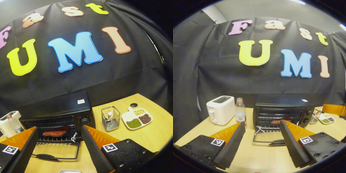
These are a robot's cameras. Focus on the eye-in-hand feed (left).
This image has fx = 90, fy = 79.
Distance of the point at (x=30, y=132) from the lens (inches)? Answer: 4 inches
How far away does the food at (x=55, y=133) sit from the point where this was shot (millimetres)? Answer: 310 millimetres
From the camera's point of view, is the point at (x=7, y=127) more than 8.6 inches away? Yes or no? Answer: Yes
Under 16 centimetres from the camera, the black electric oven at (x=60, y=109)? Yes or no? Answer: No
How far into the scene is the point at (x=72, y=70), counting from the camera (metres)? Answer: 0.60 metres
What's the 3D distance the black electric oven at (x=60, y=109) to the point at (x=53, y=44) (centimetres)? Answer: 53 centimetres
